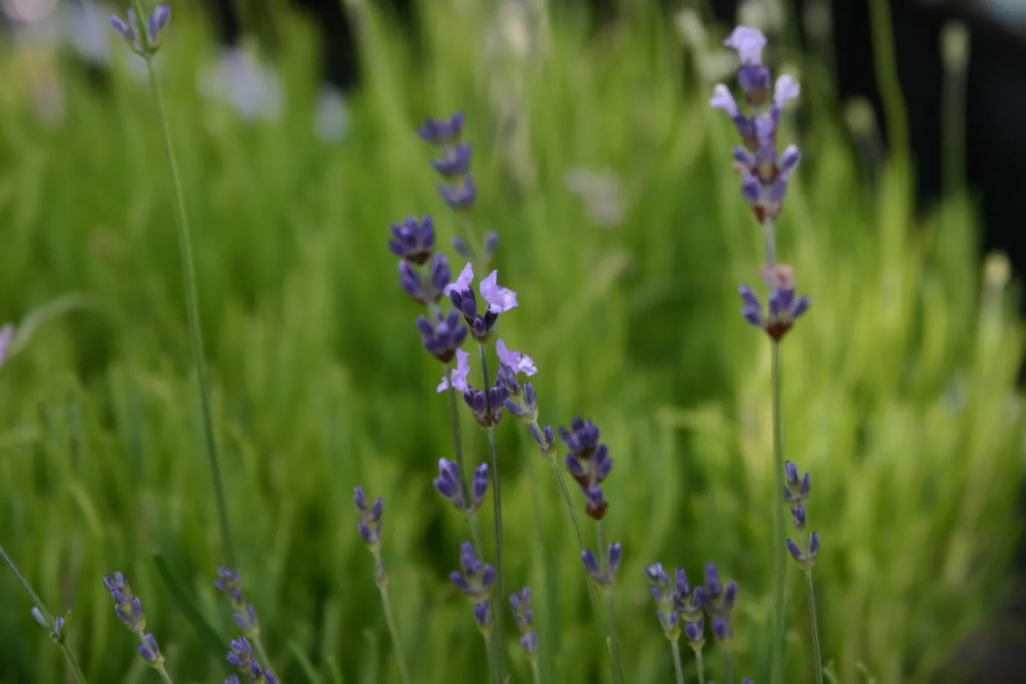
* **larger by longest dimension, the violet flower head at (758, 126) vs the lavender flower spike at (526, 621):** The violet flower head.
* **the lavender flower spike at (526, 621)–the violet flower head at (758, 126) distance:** 126mm.
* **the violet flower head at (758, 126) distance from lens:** 358mm.
